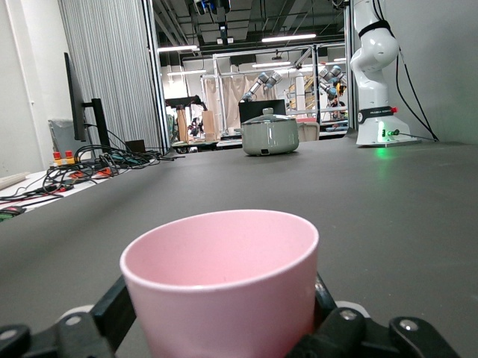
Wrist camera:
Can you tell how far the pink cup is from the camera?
From where the picture was taken, the pink cup is about 3.6 in away.
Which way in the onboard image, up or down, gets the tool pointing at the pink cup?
As shown by the wrist cam, the gripper reaches the pink cup in aim by moving up.
